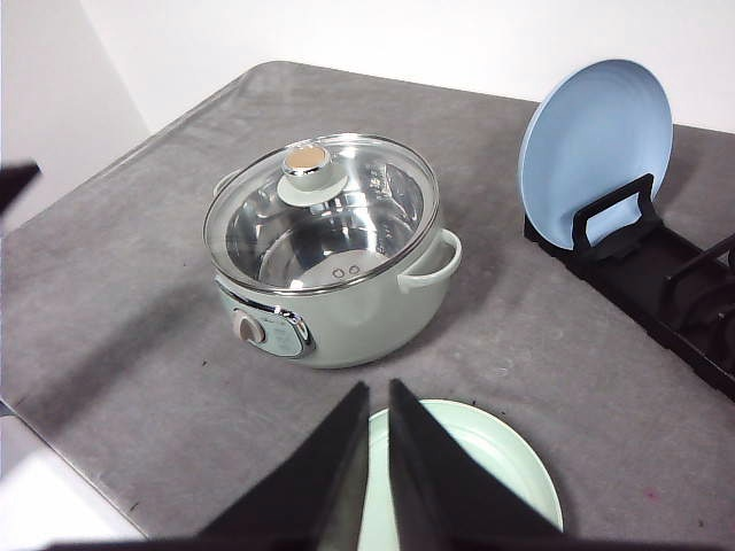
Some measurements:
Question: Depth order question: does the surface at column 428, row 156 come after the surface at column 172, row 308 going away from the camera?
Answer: Yes

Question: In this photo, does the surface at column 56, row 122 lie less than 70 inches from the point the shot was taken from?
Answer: Yes

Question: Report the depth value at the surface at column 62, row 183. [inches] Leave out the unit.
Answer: 57.9

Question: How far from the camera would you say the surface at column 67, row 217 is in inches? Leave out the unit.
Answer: 32.6

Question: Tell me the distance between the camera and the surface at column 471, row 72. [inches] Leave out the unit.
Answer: 34.5

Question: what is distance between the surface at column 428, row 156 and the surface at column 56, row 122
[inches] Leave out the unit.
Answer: 44.9

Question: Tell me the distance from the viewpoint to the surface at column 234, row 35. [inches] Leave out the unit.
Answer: 44.8

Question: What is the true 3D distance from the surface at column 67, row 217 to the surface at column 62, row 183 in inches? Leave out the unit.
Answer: 30.4

